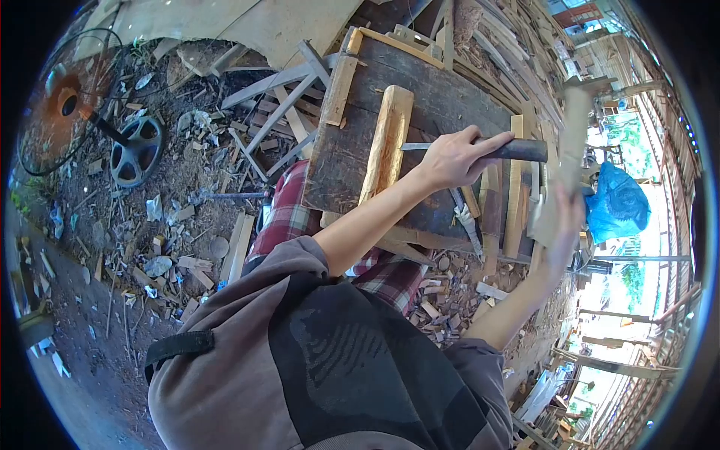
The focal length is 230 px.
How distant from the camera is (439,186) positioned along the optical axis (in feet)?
1.060

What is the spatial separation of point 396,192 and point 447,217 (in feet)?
0.587

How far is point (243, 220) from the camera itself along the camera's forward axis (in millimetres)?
956

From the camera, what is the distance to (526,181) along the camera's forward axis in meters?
0.488

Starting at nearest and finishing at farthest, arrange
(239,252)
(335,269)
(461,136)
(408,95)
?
(461,136) → (335,269) → (408,95) → (239,252)

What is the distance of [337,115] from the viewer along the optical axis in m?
0.360

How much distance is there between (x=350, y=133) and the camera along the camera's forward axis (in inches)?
15.02

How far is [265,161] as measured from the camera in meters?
0.995

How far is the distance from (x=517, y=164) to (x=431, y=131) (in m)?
0.278

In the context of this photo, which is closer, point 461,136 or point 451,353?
point 461,136

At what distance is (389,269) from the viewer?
2.081ft

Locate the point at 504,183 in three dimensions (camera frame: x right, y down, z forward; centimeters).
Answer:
(38.6, -12.4, 50.8)

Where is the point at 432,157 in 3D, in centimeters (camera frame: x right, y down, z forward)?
(11.1, -10.7, 31.5)

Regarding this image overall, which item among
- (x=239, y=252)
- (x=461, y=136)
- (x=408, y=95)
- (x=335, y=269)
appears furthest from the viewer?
(x=239, y=252)

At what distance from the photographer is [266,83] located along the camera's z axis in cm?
70.5

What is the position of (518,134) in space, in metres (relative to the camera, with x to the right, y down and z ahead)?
(0.460, -0.272, 0.495)

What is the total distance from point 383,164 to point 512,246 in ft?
1.378

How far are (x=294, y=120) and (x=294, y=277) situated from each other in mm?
912

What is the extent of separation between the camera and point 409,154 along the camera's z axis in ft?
1.382

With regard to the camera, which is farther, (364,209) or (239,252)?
(239,252)

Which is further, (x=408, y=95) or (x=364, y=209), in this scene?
(x=408, y=95)

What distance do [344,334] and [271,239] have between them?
0.359m

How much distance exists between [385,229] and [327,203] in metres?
0.108
